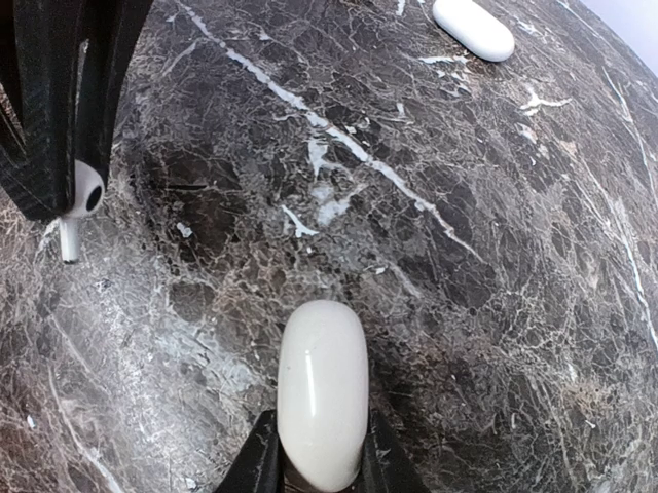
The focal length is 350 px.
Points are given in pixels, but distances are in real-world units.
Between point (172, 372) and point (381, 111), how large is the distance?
0.499ft

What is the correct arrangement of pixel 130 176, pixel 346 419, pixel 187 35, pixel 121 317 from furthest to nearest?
pixel 187 35
pixel 130 176
pixel 121 317
pixel 346 419

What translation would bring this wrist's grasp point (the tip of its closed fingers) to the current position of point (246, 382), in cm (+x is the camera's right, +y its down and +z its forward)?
(-2.6, -0.5, 2.1)

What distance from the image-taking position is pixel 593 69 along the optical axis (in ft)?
0.769

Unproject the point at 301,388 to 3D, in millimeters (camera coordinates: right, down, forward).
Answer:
(-4, 32, 76)

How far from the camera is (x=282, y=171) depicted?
0.486 feet

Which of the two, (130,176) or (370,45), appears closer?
(130,176)

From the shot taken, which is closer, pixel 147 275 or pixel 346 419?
pixel 346 419

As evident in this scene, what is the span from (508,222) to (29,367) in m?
0.222

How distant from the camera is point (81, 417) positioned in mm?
101

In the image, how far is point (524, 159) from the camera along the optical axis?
6.66 inches

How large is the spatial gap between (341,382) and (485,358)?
79 millimetres

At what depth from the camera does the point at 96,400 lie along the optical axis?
0.104 m

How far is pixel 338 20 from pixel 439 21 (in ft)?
0.238

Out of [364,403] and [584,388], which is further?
[584,388]

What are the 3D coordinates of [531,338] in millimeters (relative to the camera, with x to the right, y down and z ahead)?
(92, 39, 131)

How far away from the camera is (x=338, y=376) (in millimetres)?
79

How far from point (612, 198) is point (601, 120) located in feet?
0.268

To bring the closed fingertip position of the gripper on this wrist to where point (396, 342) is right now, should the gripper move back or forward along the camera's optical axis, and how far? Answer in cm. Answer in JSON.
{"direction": "forward", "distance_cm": 3.2}

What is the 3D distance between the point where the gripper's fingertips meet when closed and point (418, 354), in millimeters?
50

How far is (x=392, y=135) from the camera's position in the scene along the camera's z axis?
0.534ft

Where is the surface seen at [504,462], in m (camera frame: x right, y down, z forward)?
(0.074, 0.086, 0.110)

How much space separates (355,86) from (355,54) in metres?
0.030

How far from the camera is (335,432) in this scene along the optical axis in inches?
2.83

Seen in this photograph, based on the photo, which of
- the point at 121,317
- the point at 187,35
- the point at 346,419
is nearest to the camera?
the point at 346,419

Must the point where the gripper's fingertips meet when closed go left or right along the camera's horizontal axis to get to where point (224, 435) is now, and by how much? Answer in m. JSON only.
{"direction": "left", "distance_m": 0.033}

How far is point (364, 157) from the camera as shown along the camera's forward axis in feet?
0.510
